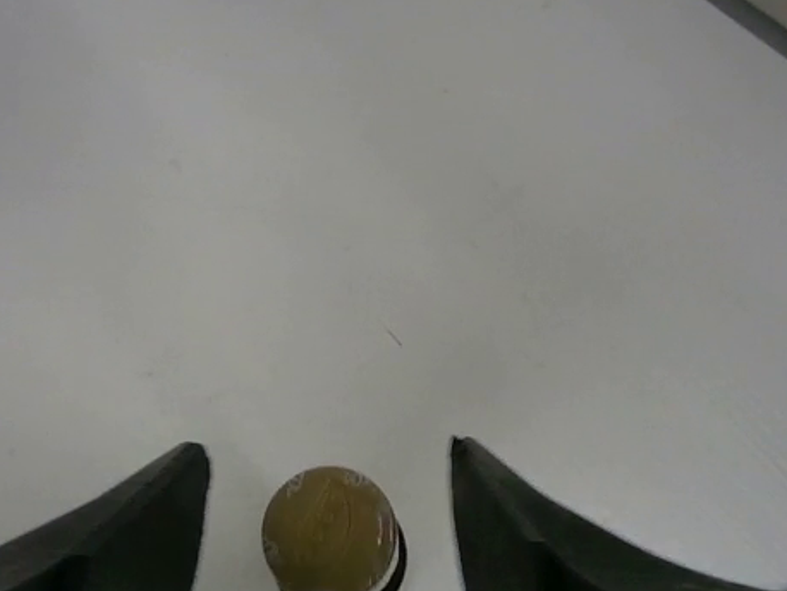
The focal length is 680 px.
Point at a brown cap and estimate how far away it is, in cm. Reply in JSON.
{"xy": [334, 535], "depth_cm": 13.1}
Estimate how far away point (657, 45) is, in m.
0.36
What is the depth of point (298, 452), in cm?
29.2
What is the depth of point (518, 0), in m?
0.38
